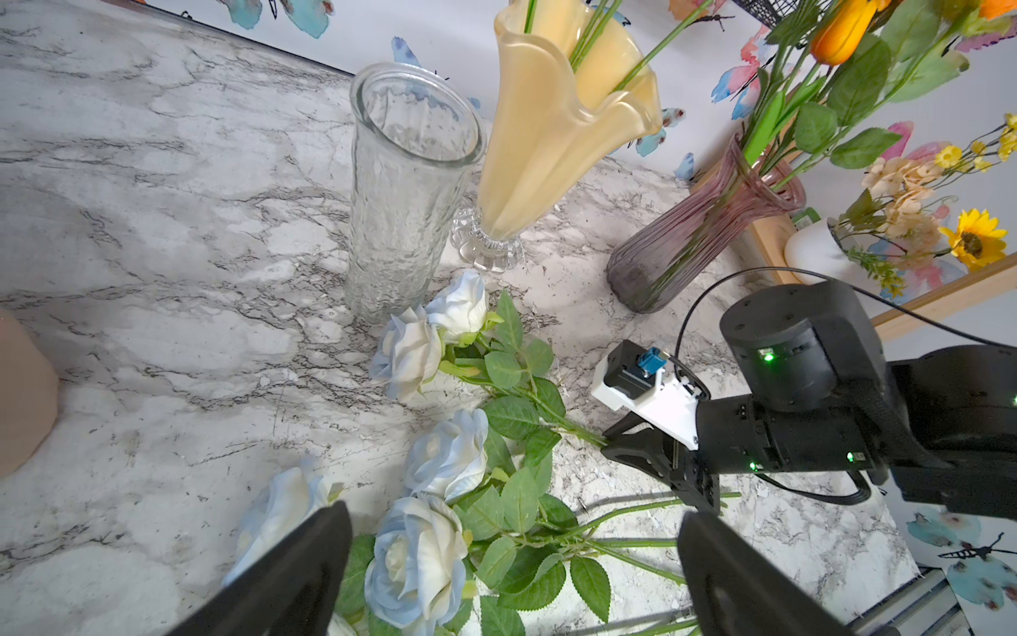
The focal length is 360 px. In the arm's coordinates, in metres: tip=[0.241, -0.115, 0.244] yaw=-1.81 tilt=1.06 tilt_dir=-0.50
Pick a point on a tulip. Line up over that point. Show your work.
Tulip: at (835, 43)
Going straight down, the gripper lands at: (406, 540)
Offset right in the image ~ 0.271 m
Offset up in the image ~ 0.347 m
Image right, in the arm's axes = (cos(yaw), sin(yaw)) = (cos(-1.81), sin(-1.81)) = (-0.237, -0.972)
Image up, in the arm's axes = (-sin(yaw), cos(yaw)) = (0.972, -0.237)
Move = offset right * image right + offset up * image up = 0.271 * (-0.237, -0.972) + 0.347 * (0.972, -0.237) = (0.273, -0.346) m
Goal = tip + move = (0.241, -0.115) + (0.273, -0.346) = (0.514, -0.461) m
Length of the move = sqrt(0.273**2 + (-0.346)**2) = 0.441 m
Lined up to begin with (within 0.02 m)? 0.441 >= 0.02, so no
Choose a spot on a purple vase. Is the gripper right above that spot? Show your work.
Purple vase: at (654, 263)
Going straight down, the gripper lands at: (406, 540)
Offset right in the image ~ 0.247 m
Offset up in the image ~ 0.268 m
Image right, in the arm's axes = (cos(yaw), sin(yaw)) = (cos(-1.81), sin(-1.81)) = (-0.237, -0.972)
Image up, in the arm's axes = (-sin(yaw), cos(yaw)) = (0.972, -0.237)
Move = offset right * image right + offset up * image up = 0.247 * (-0.237, -0.972) + 0.268 * (0.972, -0.237) = (0.202, -0.304) m
Goal = tip + move = (0.241, -0.115) + (0.202, -0.304) = (0.443, -0.419) m
Length of the move = sqrt(0.202**2 + (-0.304)**2) = 0.365 m
Lined up (within 0.02 m)? 0.365 >= 0.02, so no
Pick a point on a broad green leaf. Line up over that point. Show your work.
Broad green leaf: at (591, 581)
Going straight down, the gripper lands at: (406, 540)
Offset right in the image ~ 0.162 m
Offset up in the image ~ -0.026 m
Image right, in the arm's axes = (cos(yaw), sin(yaw)) = (cos(-1.81), sin(-1.81)) = (-0.237, -0.972)
Image up, in the arm's axes = (-sin(yaw), cos(yaw)) = (0.972, -0.237)
Move = offset right * image right + offset up * image up = 0.162 * (-0.237, -0.972) + (-0.026) * (0.972, -0.237) = (-0.064, -0.151) m
Goal = tip + move = (0.241, -0.115) + (-0.064, -0.151) = (0.177, -0.266) m
Length of the move = sqrt((-0.064)**2 + (-0.151)**2) = 0.164 m
Lined up to begin with (within 0.02 m)? 0.164 >= 0.02, so no
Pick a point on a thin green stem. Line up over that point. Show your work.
Thin green stem: at (637, 67)
Going straight down, the gripper lands at: (406, 540)
Offset right in the image ~ 0.113 m
Offset up in the image ~ 0.317 m
Image right, in the arm's axes = (cos(yaw), sin(yaw)) = (cos(-1.81), sin(-1.81)) = (-0.237, -0.972)
Image up, in the arm's axes = (-sin(yaw), cos(yaw)) = (0.972, -0.237)
Move = offset right * image right + offset up * image up = 0.113 * (-0.237, -0.972) + 0.317 * (0.972, -0.237) = (0.281, -0.185) m
Goal = tip + move = (0.241, -0.115) + (0.281, -0.185) = (0.522, -0.300) m
Length of the move = sqrt(0.281**2 + (-0.185)**2) = 0.336 m
Lined up to begin with (within 0.02 m)? 0.336 >= 0.02, so no
